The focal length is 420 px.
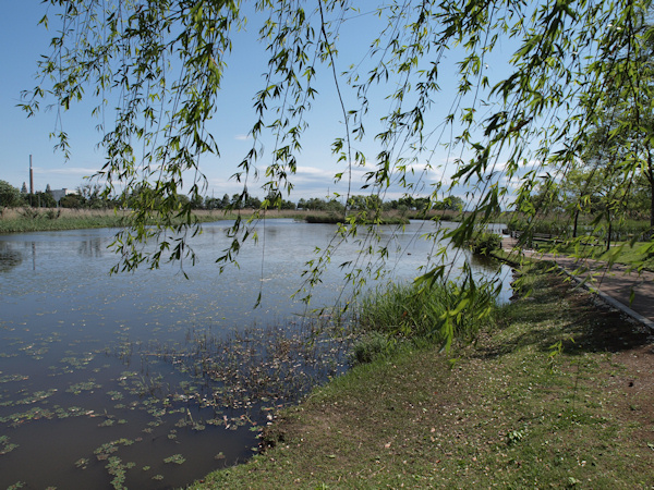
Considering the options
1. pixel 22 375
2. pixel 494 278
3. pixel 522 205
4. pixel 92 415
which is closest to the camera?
pixel 494 278

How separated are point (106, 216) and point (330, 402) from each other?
5616 cm

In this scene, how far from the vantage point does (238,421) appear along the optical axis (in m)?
5.96

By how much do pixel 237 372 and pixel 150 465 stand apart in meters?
2.43

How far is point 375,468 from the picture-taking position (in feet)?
14.3

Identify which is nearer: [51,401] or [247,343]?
[51,401]

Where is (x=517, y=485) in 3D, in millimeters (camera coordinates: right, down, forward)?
(1655, 2092, 3625)

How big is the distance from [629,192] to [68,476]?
637 cm

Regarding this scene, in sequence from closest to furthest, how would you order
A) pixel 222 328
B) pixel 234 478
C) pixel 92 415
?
1. pixel 234 478
2. pixel 92 415
3. pixel 222 328

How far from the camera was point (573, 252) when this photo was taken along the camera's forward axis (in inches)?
99.7

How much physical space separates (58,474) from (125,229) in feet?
11.1

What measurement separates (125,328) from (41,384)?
2.96 m

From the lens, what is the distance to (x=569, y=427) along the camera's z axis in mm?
4289

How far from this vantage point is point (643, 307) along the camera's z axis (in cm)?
839

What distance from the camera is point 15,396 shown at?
6676mm

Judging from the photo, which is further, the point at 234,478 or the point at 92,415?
the point at 92,415

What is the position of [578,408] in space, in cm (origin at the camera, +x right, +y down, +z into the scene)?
(279, 182, 462)

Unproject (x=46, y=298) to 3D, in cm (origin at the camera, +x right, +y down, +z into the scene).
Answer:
(-853, 164, 1266)

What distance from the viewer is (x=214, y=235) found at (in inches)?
1545

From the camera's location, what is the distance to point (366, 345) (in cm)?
802

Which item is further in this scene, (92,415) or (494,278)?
(92,415)

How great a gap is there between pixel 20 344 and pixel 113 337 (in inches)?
71.1

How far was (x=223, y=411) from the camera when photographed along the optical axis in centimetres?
626
